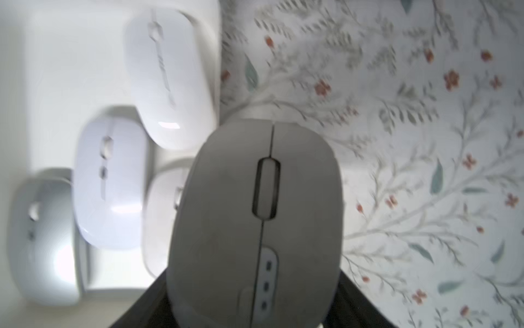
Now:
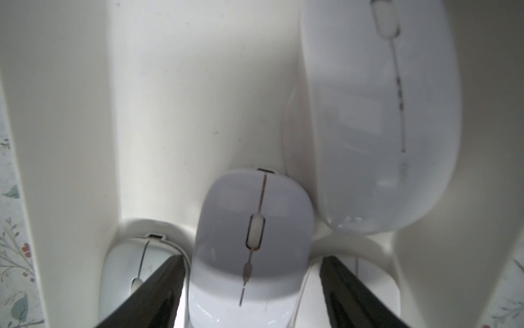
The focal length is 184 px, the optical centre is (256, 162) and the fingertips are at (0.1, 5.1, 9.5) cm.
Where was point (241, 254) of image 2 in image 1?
[98, 160]
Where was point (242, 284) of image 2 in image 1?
[101, 178]
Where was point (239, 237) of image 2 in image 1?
[96, 149]
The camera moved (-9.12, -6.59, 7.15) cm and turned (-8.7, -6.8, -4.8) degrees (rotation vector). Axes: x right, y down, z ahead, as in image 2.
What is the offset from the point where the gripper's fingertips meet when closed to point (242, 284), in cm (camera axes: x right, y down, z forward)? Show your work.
Match in image 1: (101, 178)
Lens distortion: small
With the camera's turn undone = (101, 178) rotated by (8.7, 6.8, 4.8) degrees = (135, 139)
Disparity in y = 139 - 284 = -145 px
Pixels from centre = 139 - 162 = -23 px
Depth = (focal length * move down - pixels from centre * move ahead) / disparity = (184 * (-6.59) - (-23) * 7.15) / (-145) = (-1212.56 - (-164.45)) / (-145) = -1048.11 / (-145) = 7.2 cm
Right of the camera: about -0.5 cm
Down from the camera: about 4.5 cm
From the fingertips = (right, down, depth) - fingertips = (-0.5, 4.5, 7.2) - (0.1, 5.1, 9.5) = (-0.6, -0.6, -2.3) cm
Would the fingertips close on that exact spot? maybe
